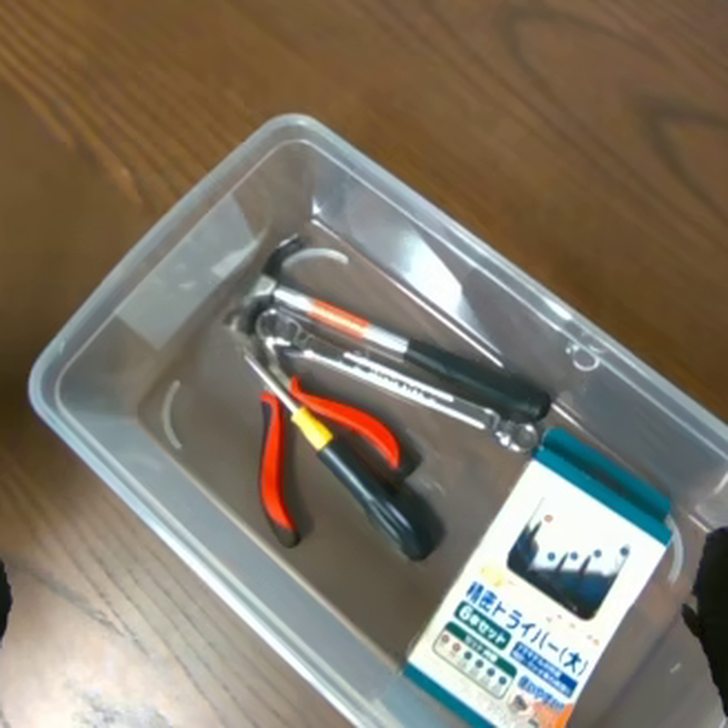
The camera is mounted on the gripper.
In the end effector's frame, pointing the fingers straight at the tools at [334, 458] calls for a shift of 7 millimeters left and 155 millimeters down.
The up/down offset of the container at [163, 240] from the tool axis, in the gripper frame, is 25 millimeters down.
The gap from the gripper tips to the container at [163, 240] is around 243 millimeters.
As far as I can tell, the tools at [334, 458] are 389 millimeters from the camera.
